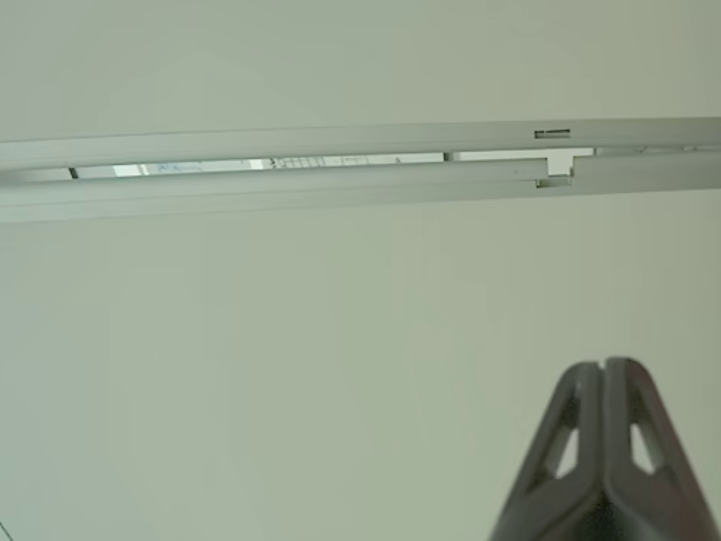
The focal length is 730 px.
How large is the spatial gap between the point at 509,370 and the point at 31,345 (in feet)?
1.50

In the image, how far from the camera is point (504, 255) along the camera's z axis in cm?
65.0

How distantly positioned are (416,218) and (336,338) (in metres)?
0.15

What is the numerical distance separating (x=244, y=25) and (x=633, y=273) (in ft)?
1.24

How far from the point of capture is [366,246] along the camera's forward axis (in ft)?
2.22

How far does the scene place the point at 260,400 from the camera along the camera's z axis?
0.78m

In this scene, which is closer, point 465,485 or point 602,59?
point 602,59

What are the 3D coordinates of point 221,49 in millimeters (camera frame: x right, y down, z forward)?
(-101, -170, 625)

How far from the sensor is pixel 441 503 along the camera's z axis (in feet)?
2.64

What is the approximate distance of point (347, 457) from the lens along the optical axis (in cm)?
79.6

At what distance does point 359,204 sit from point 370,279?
0.246 ft

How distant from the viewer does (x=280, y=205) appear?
0.67 meters

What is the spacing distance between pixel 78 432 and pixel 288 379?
23.9cm

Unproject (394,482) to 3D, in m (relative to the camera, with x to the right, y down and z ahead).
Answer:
(0.035, 0.232, 0.802)

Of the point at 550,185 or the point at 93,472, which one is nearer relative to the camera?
the point at 550,185

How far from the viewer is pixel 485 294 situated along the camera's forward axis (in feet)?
2.21

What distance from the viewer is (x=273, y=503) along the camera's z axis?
0.85 m

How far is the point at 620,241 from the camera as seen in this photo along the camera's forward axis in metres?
0.62

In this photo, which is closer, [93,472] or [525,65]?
[525,65]

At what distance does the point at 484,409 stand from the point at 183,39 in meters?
0.42

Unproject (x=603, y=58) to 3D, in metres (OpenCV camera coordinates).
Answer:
(0.186, -0.168, 0.553)
